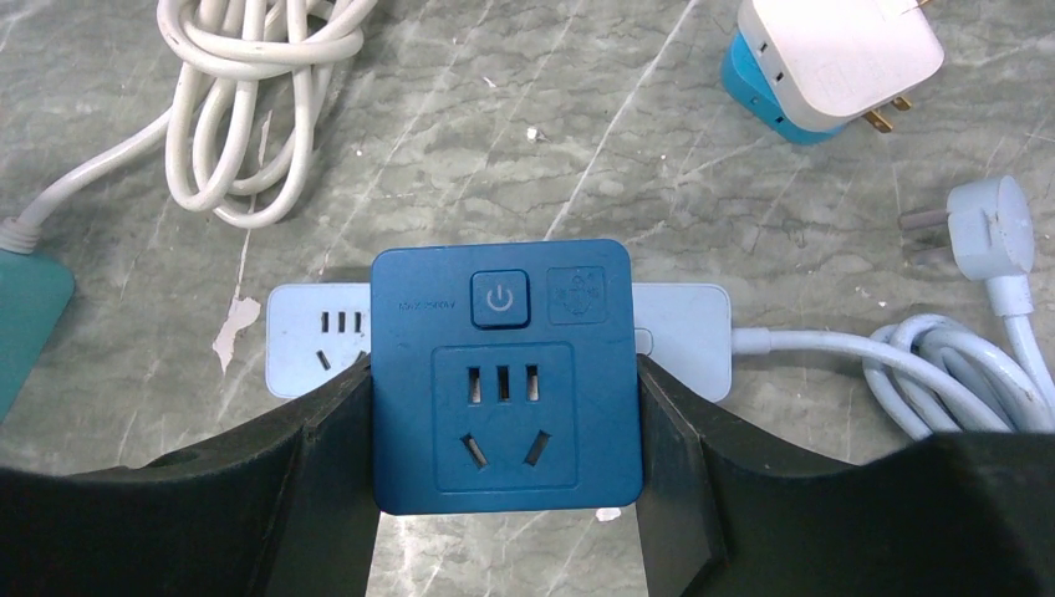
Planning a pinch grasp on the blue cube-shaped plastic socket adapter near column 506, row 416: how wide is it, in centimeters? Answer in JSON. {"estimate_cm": 5.6}
